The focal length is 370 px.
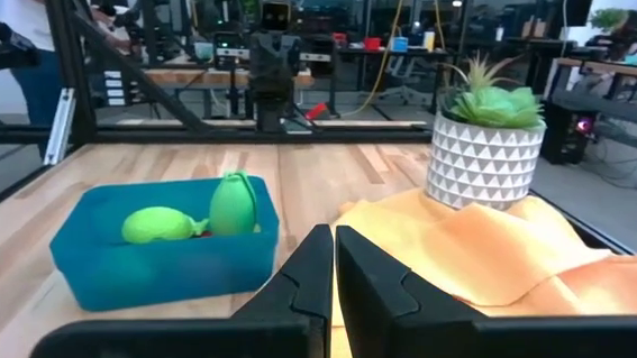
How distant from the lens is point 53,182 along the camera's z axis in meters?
0.53

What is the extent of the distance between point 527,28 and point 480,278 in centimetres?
457.8

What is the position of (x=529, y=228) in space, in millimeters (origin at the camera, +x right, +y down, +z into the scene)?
(205, 48, 360)

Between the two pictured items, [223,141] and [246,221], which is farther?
[223,141]

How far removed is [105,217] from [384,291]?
15.12 inches

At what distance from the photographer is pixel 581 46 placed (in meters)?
3.56

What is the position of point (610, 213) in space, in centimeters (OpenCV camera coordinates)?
(197.2, 23.6, 251.2)

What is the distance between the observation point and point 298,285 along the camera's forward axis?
69 millimetres

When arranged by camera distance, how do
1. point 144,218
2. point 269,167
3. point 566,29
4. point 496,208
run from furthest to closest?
point 566,29, point 269,167, point 496,208, point 144,218

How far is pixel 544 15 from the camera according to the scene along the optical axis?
12.829 feet

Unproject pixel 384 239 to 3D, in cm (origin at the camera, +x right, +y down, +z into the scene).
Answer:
(7.3, 6.7, 40.7)

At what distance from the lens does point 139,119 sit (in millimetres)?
799

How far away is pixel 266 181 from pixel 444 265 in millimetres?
302

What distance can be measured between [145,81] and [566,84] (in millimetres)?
4119

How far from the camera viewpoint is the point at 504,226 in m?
0.36

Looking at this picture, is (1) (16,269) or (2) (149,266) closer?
(2) (149,266)

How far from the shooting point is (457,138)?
0.45 m

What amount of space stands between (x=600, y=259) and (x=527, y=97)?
19.6cm

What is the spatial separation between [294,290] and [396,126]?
2.694ft

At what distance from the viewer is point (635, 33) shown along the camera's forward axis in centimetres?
317.0

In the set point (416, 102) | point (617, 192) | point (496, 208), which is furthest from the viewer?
point (416, 102)

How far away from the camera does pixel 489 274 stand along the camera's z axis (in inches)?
13.93

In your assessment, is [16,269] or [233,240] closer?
[233,240]
